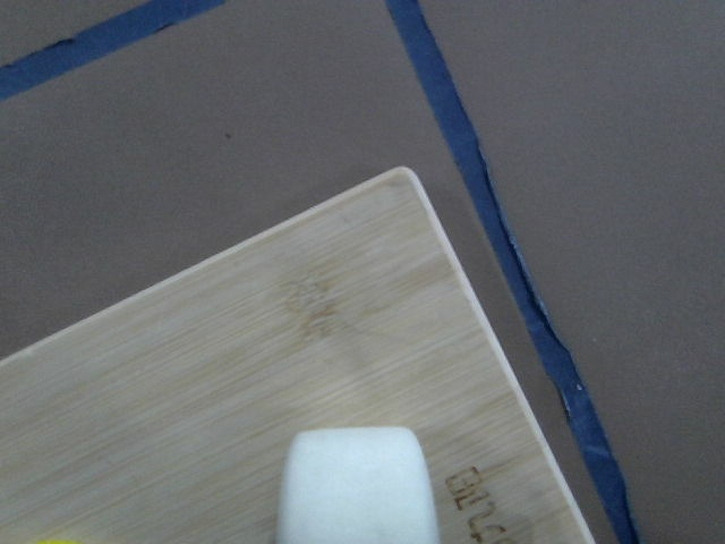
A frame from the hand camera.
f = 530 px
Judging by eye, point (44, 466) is 5.9 inches from the camera.
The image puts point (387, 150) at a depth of 6.5 inches.
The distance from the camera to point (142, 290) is 6.4 inches.
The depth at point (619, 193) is 6.5 inches.
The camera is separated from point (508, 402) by 5.9 inches.
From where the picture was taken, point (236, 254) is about 5.9 inches away.
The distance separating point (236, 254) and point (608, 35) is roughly 5.3 inches.
